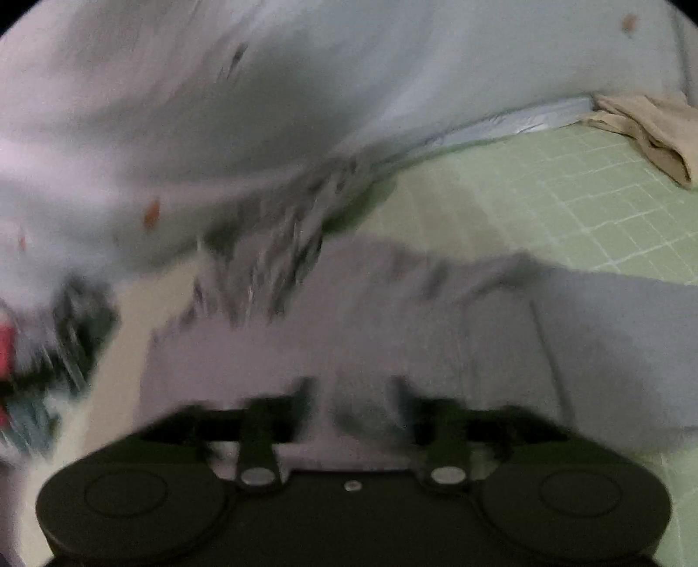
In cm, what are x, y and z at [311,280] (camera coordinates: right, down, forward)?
(-4.4, -1.9, 32.4)

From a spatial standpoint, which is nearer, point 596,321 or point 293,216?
point 596,321

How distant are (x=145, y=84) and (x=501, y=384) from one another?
52.1 cm

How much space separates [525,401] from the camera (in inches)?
6.37

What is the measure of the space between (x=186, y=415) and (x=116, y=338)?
0.561 metres

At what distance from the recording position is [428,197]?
36.5 centimetres

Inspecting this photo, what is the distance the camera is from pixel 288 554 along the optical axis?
0.120 feet

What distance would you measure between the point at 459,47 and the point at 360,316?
35.1cm

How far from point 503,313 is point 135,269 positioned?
62.4 centimetres

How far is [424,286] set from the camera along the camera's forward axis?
0.267 m

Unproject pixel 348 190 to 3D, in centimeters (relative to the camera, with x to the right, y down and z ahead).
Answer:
(-0.8, -13.2, 37.5)

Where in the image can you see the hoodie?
[436, 331]

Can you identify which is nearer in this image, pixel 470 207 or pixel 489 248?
pixel 489 248

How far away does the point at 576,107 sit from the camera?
342mm

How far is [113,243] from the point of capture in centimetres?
46.3

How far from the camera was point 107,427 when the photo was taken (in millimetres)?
325

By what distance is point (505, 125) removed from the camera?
14.78 inches

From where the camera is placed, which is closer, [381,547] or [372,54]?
[381,547]
